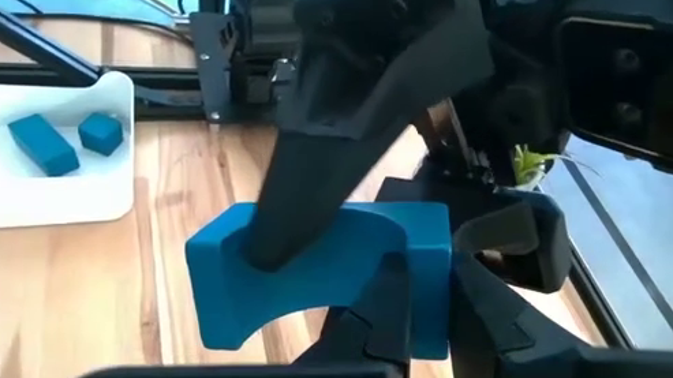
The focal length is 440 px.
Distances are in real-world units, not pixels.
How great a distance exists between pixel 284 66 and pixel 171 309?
311 millimetres

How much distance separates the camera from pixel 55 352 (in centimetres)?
38.8

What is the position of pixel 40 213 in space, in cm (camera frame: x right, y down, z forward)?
(-26.9, 2.3, 42.9)

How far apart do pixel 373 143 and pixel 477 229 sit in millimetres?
64

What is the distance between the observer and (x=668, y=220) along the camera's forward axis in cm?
209.6

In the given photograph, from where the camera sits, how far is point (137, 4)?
668 millimetres

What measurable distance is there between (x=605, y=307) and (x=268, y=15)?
543 millimetres

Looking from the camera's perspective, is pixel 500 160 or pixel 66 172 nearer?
pixel 500 160

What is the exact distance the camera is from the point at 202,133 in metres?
0.565

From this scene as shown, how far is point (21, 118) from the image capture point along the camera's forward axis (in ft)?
1.603

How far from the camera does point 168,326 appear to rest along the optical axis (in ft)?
1.378

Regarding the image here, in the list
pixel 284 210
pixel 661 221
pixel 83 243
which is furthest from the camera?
pixel 661 221

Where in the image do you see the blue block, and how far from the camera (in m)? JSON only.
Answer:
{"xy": [426, 270], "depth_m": 0.096}

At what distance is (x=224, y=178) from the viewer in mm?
533

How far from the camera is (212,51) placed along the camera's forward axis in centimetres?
60.1

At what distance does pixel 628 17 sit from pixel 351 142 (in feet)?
0.289

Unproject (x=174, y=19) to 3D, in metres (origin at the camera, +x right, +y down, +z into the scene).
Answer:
(-0.232, -0.244, 0.665)

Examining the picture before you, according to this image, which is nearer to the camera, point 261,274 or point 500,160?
point 261,274
